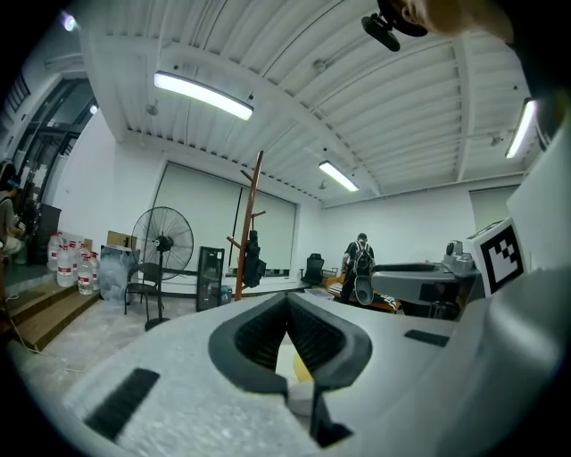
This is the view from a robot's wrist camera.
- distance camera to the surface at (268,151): 234.9 cm.
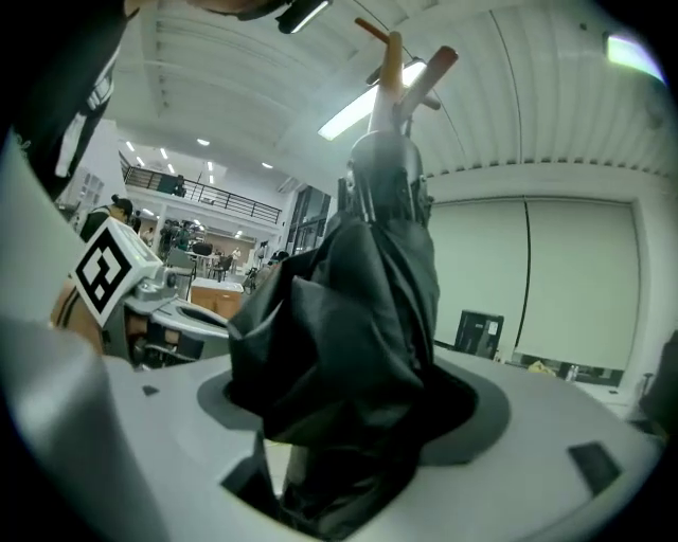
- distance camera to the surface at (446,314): 205.4 cm.
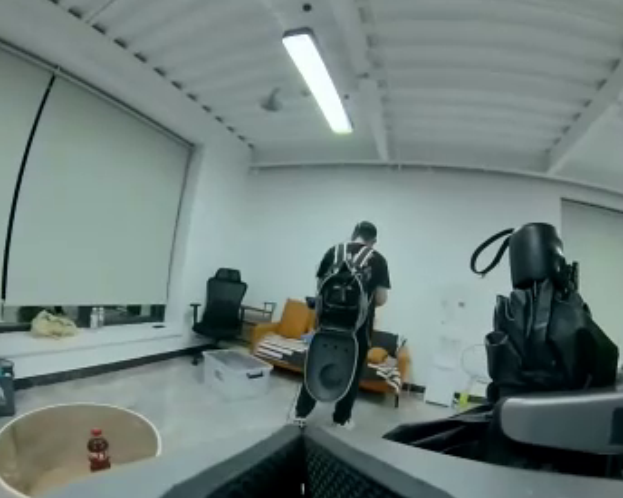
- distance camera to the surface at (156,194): 284.3 cm.
